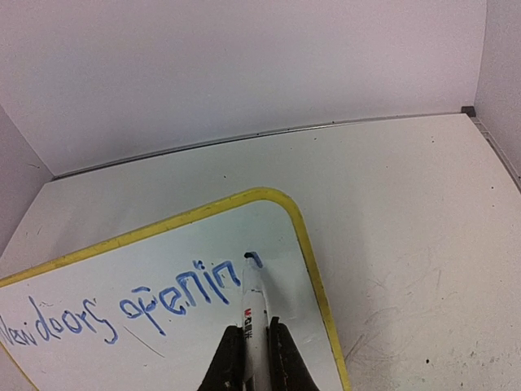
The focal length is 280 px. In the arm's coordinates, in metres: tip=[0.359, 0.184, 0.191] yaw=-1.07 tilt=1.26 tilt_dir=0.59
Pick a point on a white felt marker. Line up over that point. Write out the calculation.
White felt marker: at (254, 303)
Spot straight below the gripper: (312, 388)
Gap right in the picture: about -0.002 m
Gap up in the picture: about 0.013 m
Picture right, in the arm's axes = (cos(yaw), sin(yaw)) = (cos(-1.07), sin(-1.07)) = (0.480, -0.877)
Picture up, in the arm's axes = (-sin(yaw), cos(yaw)) = (0.877, 0.480)
Move = gap right * picture right + gap up * picture up = -0.002 * (0.480, -0.877) + 0.013 * (0.877, 0.480) = (0.010, 0.008) m
New position = tip + move = (0.359, 0.184) + (0.010, 0.008) = (0.369, 0.192) m
Distance to move = sqrt(0.010^2 + 0.008^2) = 0.013 m
Lined up before moving (within 0.02 m)? 0.013 < 0.02, so yes
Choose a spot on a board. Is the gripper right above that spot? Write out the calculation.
Board: at (129, 313)
Spot straight below the gripper: (312, 388)
Gap right in the picture: about -0.092 m
Gap up in the picture: about 0.028 m
Picture right, in the arm's axes = (cos(yaw), sin(yaw)) = (cos(-1.07), sin(-1.07)) = (0.480, -0.877)
Picture up, in the arm's axes = (-sin(yaw), cos(yaw)) = (0.877, 0.480)
Move = gap right * picture right + gap up * picture up = -0.092 * (0.480, -0.877) + 0.028 * (0.877, 0.480) = (-0.020, 0.094) m
New position = tip + move = (0.359, 0.184) + (-0.020, 0.094) = (0.339, 0.278) m
Distance to move = sqrt((-0.020)^2 + 0.094^2) = 0.096 m
Lined up (within 0.02 m)? 0.096 >= 0.02, so no
